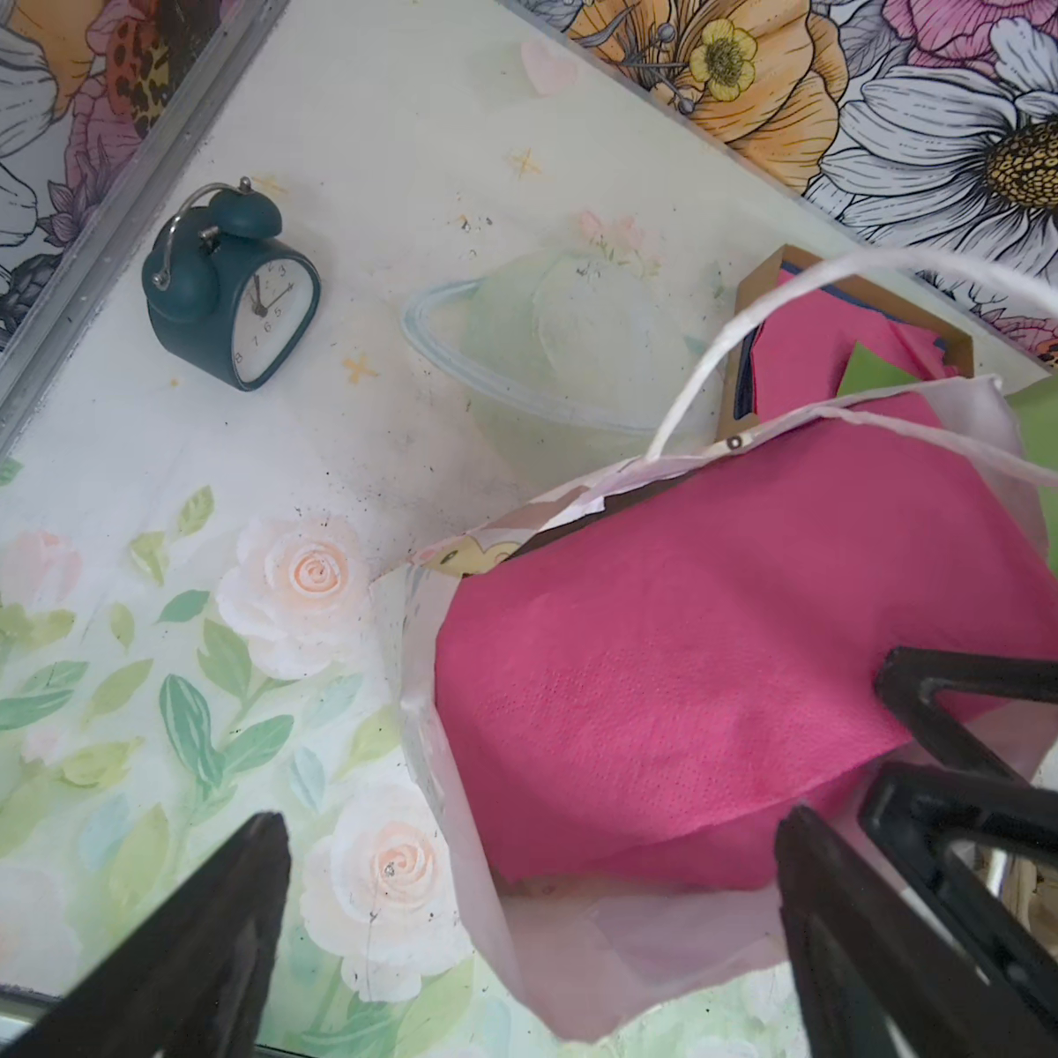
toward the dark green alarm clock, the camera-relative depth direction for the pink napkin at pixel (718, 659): farther
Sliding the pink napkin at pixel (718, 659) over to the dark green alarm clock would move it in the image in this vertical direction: up.
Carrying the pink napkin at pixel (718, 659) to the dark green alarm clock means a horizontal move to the left in the frame.
